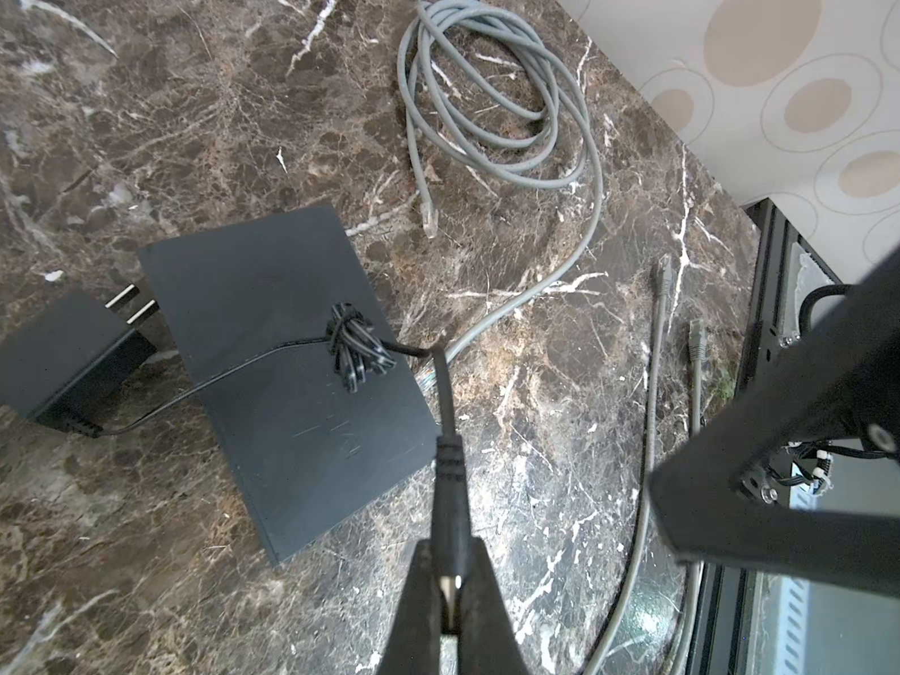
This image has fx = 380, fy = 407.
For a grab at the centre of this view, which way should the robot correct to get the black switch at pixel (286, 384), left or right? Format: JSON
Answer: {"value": "left"}
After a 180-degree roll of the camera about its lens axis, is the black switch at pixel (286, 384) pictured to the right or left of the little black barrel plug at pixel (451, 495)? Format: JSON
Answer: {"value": "right"}
